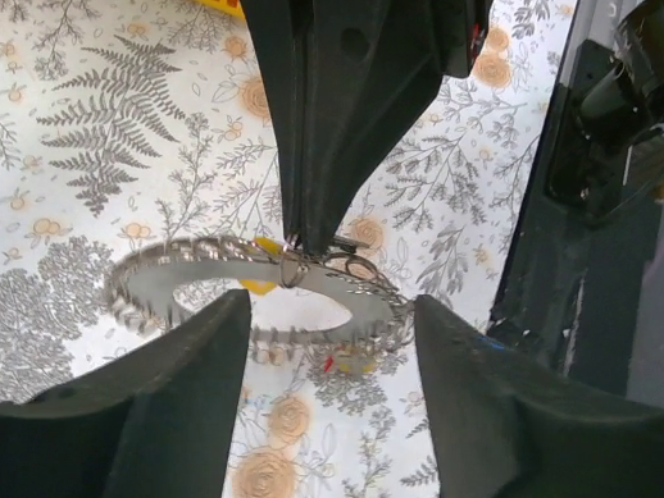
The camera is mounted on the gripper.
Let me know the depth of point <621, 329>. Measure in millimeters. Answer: That's 413 mm.
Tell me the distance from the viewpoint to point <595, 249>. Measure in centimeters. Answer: Roughly 43.4 cm from the viewpoint.
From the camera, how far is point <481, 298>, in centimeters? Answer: Roughly 39.6 cm from the viewpoint.
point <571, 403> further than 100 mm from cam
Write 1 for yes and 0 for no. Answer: 0
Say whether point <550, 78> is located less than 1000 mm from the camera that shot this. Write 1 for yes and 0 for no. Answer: 1
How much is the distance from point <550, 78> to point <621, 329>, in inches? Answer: approx 9.8 in
